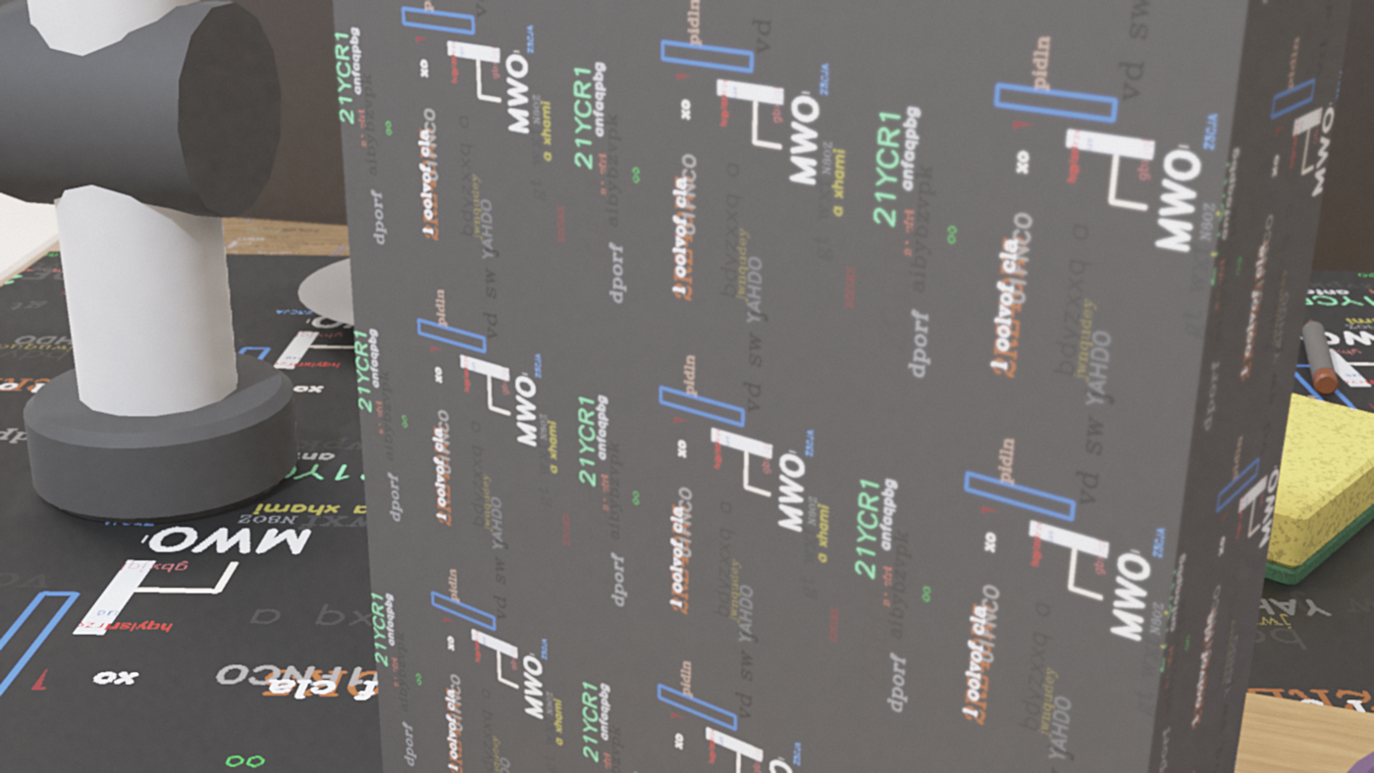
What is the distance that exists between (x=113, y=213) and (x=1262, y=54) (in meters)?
0.428

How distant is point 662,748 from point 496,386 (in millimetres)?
84

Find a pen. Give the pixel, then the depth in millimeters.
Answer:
(1319, 358), 734 millimeters

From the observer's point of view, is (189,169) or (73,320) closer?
(189,169)

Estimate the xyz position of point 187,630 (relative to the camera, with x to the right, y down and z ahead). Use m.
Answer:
(-0.157, 0.077, 0.512)

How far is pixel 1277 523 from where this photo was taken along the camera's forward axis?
0.543 meters

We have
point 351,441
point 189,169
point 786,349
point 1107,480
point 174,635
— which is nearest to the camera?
point 1107,480

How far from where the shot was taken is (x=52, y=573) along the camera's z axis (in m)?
0.547

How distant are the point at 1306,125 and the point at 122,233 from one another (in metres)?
0.421

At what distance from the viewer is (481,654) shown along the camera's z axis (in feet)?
1.212

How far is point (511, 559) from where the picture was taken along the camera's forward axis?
13.93 inches

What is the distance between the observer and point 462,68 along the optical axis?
322 mm

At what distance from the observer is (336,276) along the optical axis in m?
0.823

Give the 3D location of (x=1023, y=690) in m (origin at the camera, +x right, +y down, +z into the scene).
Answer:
(0.058, 0.053, 0.282)

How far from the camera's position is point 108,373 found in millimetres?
582

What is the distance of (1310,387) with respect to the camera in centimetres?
72.6

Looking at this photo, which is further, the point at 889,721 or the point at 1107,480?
the point at 889,721

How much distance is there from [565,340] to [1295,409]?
1.303 feet
